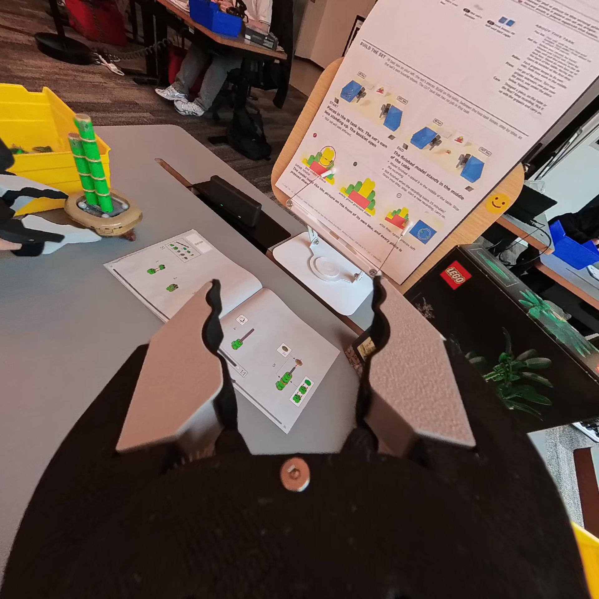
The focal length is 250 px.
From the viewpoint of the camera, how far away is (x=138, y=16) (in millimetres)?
3177

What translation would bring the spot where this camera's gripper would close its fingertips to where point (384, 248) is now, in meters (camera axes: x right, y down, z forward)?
(0.139, -0.070, 0.253)

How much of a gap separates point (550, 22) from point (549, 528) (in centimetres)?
51.1

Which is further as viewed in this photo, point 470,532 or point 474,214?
point 474,214

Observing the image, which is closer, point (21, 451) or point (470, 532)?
point (470, 532)

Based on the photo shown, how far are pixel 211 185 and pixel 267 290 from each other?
28.9 cm

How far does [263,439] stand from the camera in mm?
336

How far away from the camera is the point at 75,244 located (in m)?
0.410

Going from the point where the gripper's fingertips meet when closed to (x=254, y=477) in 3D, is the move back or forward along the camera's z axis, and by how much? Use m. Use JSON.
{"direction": "back", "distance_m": 0.103}

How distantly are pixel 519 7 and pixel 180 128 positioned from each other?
30.92 inches

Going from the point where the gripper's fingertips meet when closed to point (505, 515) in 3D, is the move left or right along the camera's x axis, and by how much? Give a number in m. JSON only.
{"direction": "right", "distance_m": 0.041}

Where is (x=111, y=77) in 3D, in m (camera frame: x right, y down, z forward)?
(-1.728, -2.040, 2.310)

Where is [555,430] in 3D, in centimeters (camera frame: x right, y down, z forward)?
(161.0, 82.6, 157.9)

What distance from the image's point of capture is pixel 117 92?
7.156 ft

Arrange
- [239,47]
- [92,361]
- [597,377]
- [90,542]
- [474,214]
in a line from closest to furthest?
[90,542] → [597,377] → [92,361] → [474,214] → [239,47]

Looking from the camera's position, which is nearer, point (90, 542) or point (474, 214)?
point (90, 542)

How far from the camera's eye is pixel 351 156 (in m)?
0.399

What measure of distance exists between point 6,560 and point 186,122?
2.891 m

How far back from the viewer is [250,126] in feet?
7.015

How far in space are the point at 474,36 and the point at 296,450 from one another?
0.582m

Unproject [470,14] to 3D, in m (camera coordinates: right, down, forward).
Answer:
(0.217, -0.361, 0.319)

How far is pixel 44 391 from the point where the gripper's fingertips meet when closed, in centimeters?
34.0

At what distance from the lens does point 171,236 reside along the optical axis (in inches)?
19.33

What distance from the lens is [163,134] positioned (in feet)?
2.309

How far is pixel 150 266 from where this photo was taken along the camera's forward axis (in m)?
0.433

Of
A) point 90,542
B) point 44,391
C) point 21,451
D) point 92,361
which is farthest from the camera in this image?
point 92,361

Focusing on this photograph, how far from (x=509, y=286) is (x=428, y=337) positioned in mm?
246
